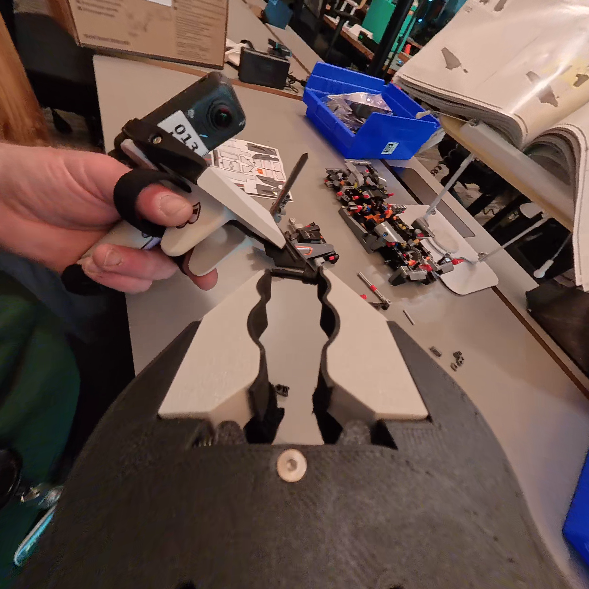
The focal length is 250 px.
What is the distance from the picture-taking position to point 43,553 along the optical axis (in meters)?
0.041

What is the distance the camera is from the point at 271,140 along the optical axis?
19.83 inches

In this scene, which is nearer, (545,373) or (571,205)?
(571,205)

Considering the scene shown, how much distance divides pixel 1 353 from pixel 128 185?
5.06 inches

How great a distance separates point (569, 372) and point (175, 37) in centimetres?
95.5

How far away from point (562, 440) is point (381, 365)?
1.445ft

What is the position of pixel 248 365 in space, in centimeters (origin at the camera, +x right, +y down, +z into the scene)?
(-1.4, 2.2, 7.5)

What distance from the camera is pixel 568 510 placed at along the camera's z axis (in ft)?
0.887

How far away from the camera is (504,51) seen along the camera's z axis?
352mm

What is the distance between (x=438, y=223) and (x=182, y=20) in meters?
0.661

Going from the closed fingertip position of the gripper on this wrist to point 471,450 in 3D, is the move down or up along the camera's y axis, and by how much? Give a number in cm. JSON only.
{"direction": "down", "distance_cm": 5.0}

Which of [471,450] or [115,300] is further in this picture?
[115,300]

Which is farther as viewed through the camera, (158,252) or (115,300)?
(115,300)

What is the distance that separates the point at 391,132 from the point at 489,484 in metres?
0.683

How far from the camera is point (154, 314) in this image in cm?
23.9

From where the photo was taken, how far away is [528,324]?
44.5 centimetres

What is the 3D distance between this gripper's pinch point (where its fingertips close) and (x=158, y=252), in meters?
0.112

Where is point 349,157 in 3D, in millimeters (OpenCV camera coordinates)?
(127, -318, 572)

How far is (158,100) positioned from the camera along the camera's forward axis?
1.456ft

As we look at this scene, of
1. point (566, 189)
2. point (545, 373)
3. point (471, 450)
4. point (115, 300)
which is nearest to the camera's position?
point (471, 450)

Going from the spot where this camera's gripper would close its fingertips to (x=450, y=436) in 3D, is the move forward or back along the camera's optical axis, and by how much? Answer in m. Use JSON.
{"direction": "back", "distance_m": 0.094}

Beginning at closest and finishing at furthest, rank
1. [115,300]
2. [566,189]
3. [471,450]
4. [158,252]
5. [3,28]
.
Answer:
[471,450] → [158,252] → [115,300] → [566,189] → [3,28]

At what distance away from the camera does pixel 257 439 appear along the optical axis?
210 millimetres

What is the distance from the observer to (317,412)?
0.239m

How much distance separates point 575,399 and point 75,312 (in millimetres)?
673

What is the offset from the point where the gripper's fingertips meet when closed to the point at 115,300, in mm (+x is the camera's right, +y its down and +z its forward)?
(-181, 21, 97)

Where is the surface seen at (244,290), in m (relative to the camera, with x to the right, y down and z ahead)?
(-0.022, -0.002, 0.110)
